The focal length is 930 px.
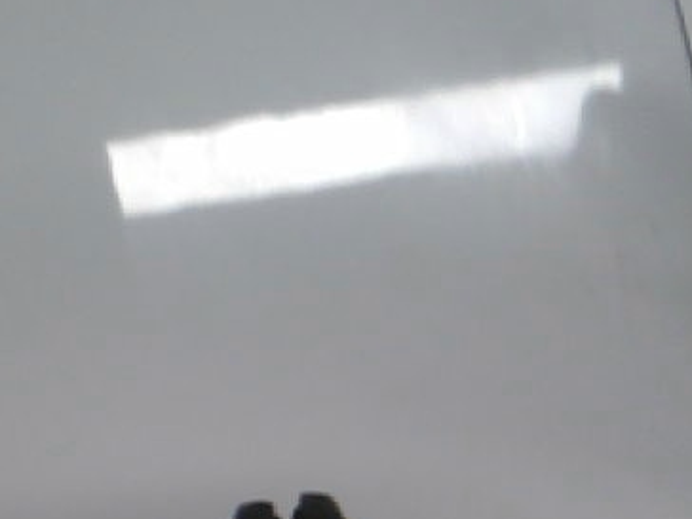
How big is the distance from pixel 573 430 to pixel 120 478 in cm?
11.4

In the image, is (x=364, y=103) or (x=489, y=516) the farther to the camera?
(x=364, y=103)

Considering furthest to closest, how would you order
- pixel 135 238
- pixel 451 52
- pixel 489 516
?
pixel 451 52
pixel 135 238
pixel 489 516

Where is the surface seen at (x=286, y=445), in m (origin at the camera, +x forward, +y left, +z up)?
(0.232, 0.015, -0.047)

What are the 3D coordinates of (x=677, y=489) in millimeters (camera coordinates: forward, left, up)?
(226, -79, -55)

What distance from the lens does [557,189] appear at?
26.2cm

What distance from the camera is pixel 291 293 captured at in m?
0.250

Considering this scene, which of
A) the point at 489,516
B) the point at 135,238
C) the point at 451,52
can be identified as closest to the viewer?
the point at 489,516

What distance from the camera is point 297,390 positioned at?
0.783 feet

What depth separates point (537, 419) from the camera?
0.768 feet

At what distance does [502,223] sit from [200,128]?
91 millimetres

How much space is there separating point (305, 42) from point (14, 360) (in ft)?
0.412

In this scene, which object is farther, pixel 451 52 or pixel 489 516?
pixel 451 52

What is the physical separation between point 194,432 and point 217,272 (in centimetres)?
4.5

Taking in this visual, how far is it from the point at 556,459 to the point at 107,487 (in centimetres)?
11.2

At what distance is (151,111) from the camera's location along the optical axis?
27.4 cm

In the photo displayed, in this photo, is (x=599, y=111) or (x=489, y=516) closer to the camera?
(x=489, y=516)

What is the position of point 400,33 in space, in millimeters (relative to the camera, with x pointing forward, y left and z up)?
(285, -16, 67)

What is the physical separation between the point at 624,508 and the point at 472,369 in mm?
49

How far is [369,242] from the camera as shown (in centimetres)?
25.6

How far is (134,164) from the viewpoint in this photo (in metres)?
0.266

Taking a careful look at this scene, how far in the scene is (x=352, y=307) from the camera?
0.815 feet

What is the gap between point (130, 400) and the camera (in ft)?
0.782
